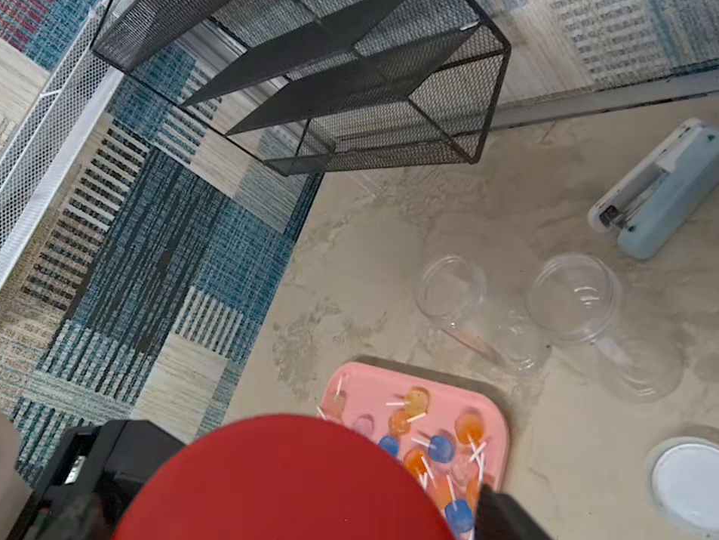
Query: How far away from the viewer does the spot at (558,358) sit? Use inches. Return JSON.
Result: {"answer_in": 17.6}
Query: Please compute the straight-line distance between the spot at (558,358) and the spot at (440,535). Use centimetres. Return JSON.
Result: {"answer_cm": 38.4}
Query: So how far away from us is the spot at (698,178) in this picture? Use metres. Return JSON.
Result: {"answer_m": 0.412}
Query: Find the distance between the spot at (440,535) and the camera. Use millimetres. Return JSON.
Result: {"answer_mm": 94}
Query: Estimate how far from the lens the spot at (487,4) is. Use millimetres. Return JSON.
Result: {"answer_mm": 508}
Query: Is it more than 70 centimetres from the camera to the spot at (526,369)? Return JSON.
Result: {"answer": false}
